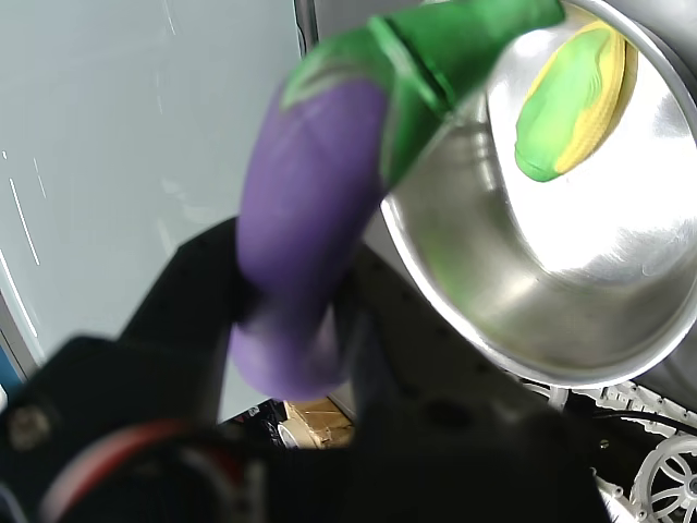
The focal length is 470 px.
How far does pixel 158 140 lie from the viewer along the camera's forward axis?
1.360 feet

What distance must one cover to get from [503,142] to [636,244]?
11.7 cm

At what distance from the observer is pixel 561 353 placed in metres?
0.245

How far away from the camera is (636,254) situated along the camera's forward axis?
24.7 cm

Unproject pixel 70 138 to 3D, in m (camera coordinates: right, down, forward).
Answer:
(-0.251, -0.118, 0.367)

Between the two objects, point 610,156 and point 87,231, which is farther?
point 87,231

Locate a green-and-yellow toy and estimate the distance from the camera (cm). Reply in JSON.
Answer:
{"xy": [571, 105], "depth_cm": 21.6}

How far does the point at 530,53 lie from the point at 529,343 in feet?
0.599

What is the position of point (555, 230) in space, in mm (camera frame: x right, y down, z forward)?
(151, -24, 296)

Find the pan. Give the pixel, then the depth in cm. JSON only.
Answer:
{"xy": [523, 315], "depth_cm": 28.8}

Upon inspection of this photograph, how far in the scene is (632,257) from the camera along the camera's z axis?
0.820 feet

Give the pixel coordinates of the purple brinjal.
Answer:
[312,206]

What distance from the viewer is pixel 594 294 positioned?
27.6 cm

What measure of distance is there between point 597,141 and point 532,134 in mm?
41

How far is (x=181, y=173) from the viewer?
1.440ft

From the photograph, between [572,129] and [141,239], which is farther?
[141,239]

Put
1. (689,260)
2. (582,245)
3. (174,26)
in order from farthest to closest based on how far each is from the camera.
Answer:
(174,26)
(582,245)
(689,260)

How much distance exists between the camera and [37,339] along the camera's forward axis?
0.419 meters

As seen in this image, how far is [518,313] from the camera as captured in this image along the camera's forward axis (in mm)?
289

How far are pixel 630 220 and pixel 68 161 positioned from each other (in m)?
0.462
